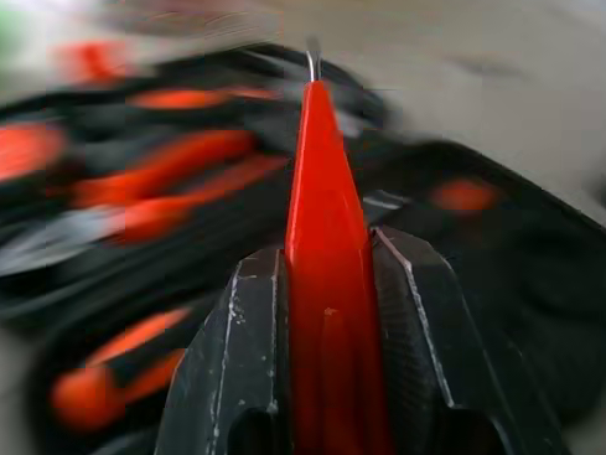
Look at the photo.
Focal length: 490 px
**Question:** Identify whichever of the spot at pixel (96, 101) and the spot at pixel (83, 165) lies farther from the camera.
**Answer:** The spot at pixel (96, 101), it's more distant.

**Question:** Let me know the depth of the spot at pixel (9, 120).
**Answer:** 9.8 in, roughly.

**Question:** 1 in: is the spot at pixel (467, 361) farther than that from the camera?
**Answer:** Yes.

